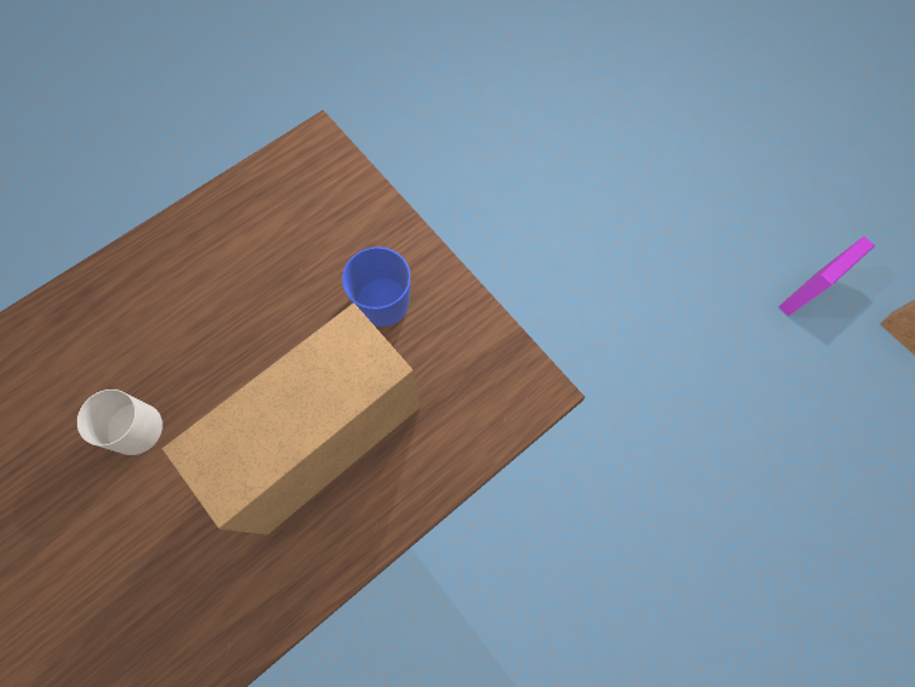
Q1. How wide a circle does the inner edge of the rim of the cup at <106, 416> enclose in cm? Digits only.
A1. 6.8

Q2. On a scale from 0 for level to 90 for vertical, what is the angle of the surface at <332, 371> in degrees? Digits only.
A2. 0

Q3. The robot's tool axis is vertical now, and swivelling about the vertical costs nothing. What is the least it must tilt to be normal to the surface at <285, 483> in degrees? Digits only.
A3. 89

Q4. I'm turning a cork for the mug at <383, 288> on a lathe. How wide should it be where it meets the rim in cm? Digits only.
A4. 8.5

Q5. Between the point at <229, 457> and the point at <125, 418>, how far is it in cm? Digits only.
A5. 27.8

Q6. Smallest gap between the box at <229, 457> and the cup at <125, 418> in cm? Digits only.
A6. 9.7

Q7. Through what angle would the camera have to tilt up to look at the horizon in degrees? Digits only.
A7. 71

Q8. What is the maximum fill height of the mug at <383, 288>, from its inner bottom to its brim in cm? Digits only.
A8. 8.0

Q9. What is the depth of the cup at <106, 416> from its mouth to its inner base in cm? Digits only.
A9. 6.8

